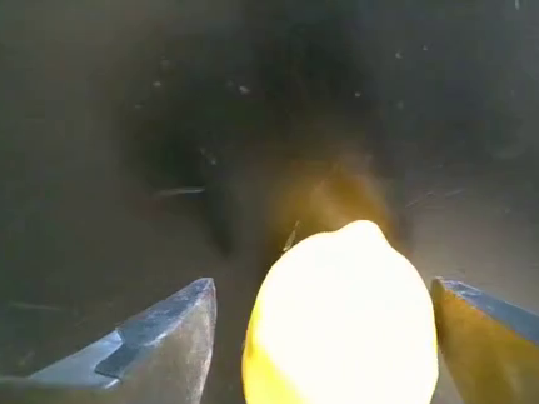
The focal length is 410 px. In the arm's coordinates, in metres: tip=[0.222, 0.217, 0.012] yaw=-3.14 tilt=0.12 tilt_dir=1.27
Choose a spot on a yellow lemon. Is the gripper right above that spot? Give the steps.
Yellow lemon: pixel (342, 332)
Where the gripper would land: (333, 295)
Offset right in the image ≈ 0.001 m
Offset up in the image ≈ 0.000 m
Image right, in the arm's axes = (cos(yaw), sin(yaw)) = (cos(-3.14), sin(-3.14)) = (-1.000, -0.002)
Image up, in the arm's axes = (-sin(yaw), cos(yaw)) = (0.002, -1.000)
Move = offset right · image right + offset up · image up = 0.001 · (-1.000, -0.002) + 0.000 · (0.002, -1.000) = (-0.001, 0.000) m
Goal = tip + move = (0.222, 0.217) + (-0.001, 0.000) = (0.221, 0.217) m
Length of the move = √((-0.001)² + 0.000²) = 0.001 m
Lined up (within 0.02 m)? 0.001 < 0.02, so yes
